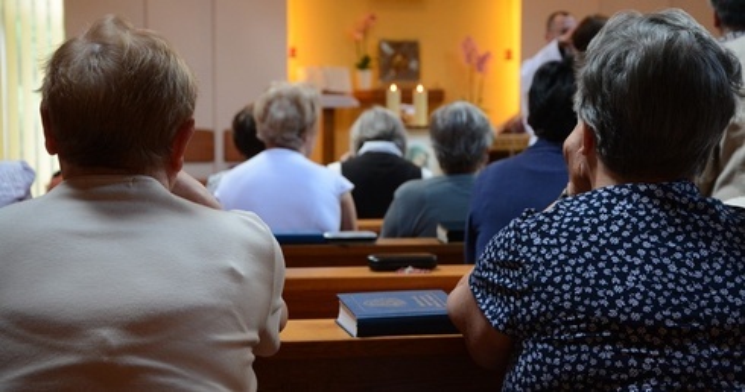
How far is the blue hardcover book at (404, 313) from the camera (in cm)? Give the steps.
Opposite edges: (337, 317), (447, 313)
Physical size ≈ 19.8 cm
Size in pixels = √((447 - 337)² + (317 - 313)²) = 110 px
Focal length ≈ 1020 px
Distance from the camera = focal length × physical size / size in pixels = 1020 × 19.8 / 110 = 183.6 cm
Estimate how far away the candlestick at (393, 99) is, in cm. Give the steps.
Opposite edges: (393, 83), (393, 112)
Physical size ≈ 26.0 cm
Size in pixels = 112 - 83 = 29 px
Distance from the camera = focal length × physical size / size in pixels = 1020 × 26.0 / 29 = 914.5 cm
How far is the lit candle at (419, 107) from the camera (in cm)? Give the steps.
Opposite edges: (420, 83), (420, 126)
Physical size ≈ 37.7 cm
Size in pixels = 126 - 83 = 43 px
Distance from the camera = focal length × physical size / size in pixels = 1020 × 37.7 / 43 = 894.3 cm
